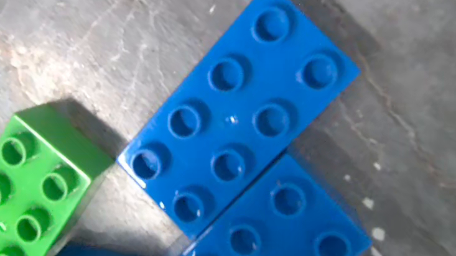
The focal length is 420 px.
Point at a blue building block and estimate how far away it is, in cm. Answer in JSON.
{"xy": [240, 132], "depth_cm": 11.3}
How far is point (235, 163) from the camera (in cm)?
11.5
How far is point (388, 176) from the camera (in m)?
0.125
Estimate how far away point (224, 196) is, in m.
0.118
